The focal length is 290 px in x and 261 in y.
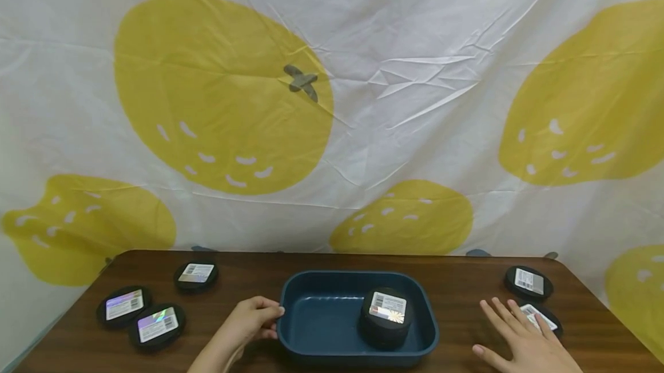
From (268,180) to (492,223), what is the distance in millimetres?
471

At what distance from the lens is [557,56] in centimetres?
43.5

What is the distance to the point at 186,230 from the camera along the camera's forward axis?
60.6cm

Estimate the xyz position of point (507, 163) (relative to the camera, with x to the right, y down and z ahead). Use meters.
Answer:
(0.314, -0.046, 0.533)

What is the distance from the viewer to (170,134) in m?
0.460

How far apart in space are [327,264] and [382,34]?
0.500 meters

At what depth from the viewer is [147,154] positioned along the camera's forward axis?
492mm

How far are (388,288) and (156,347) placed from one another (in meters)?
0.388

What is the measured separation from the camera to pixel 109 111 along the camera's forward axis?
1.446 ft

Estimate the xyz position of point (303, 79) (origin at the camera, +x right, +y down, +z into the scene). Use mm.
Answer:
(-39, -162, 404)

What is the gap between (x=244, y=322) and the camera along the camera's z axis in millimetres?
390

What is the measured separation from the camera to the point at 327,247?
2.139 ft

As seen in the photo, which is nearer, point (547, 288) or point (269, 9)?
point (269, 9)

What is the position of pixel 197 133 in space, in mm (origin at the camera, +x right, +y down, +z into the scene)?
(-208, -90, 451)

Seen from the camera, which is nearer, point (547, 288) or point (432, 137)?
point (432, 137)

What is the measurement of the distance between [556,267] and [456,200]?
32.6 cm

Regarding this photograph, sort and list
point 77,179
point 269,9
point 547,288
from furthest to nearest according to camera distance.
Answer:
point 547,288
point 77,179
point 269,9

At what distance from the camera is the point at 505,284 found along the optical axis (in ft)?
1.968

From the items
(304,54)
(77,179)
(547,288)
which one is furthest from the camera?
(547,288)

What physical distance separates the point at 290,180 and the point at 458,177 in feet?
1.007

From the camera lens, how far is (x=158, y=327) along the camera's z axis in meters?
0.469

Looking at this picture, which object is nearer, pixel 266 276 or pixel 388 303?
pixel 388 303

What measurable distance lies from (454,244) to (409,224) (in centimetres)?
13.5
